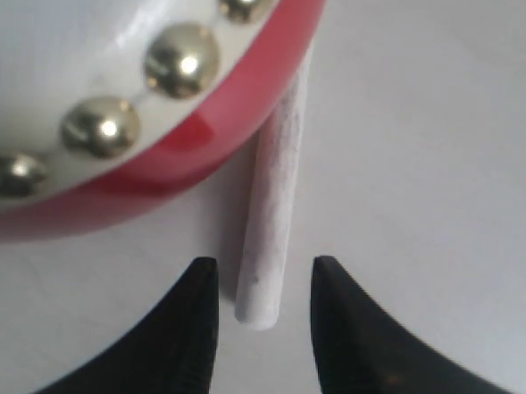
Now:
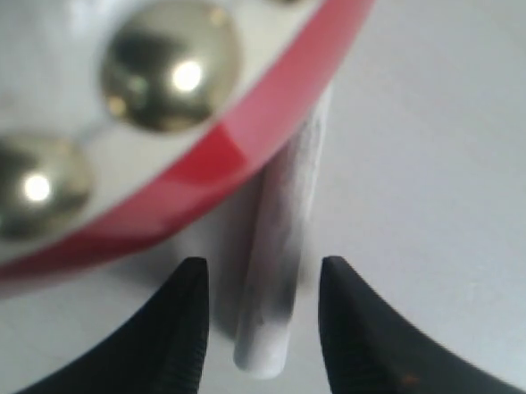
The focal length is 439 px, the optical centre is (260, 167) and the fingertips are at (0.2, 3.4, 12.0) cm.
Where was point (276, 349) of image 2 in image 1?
[270, 302]
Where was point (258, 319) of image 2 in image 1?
[254, 278]
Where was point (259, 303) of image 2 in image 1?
[254, 265]
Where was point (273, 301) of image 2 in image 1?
[267, 263]
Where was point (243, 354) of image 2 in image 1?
[242, 308]
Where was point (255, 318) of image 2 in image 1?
[252, 277]
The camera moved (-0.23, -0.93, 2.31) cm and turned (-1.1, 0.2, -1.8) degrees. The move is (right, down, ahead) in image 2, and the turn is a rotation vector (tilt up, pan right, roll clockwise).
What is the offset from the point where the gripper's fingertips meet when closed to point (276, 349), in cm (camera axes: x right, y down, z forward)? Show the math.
Same point in image 1: (270, 302)
Lens distortion: small
With the camera's turn undone = (270, 302) rotated by (1.1, -0.2, 1.8) degrees = (264, 293)
Shift in y = 293 − 349 = -56 px
Pixels from centre = 293 − 167 = 126 px
Depth = (focal length × move down − pixels from centre × move ahead) ÷ shift = (439 × (-0.93) − 126 × 2.31) ÷ (-56) = (-408.27 − 291.06) ÷ (-56) = -699.33 ÷ (-56) = 12.5 cm
Right of the camera = (x − centre x) × depth ÷ focal length = (276 − 260) × 12.5 ÷ 439 = 0.5 cm
Down from the camera = (y − centre y) × depth ÷ focal length = (349 − 167) × 12.5 ÷ 439 = 5.2 cm
From the fingertips = (right, down, depth) − fingertips = (0.5, 5.2, 12.5) − (0.2, 3.4, 12.0) = (0.3, 1.8, 0.5) cm
Between the fingers? no
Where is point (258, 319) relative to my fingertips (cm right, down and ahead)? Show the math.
Same point in image 1: (254, 278)
Lens distortion: small
With the camera's turn undone = (254, 278) rotated by (1.1, -0.2, 1.8) degrees = (249, 269)
Shift in y = 269 − 319 = -50 px
Pixels from centre = 269 − 167 = 102 px
Depth = (focal length × move down − pixels from centre × move ahead) ÷ shift = (439 × (-0.93) − 102 × 2.31) ÷ (-50) = (-408.27 − 235.62) ÷ (-50) = -643.89 ÷ (-50) = 12.9 cm
Right of the camera = (x − centre x) × depth ÷ focal length = (258 − 260) × 12.9 ÷ 439 = -0.1 cm
Down from the camera = (y − centre y) × depth ÷ focal length = (319 − 167) × 12.9 ÷ 439 = 4.5 cm
From the fingertips = (right, down, depth) − fingertips = (-0.1, 4.5, 12.9) − (0.2, 3.4, 12.0) = (-0.3, 1.1, 0.9) cm
Between the fingers? maybe
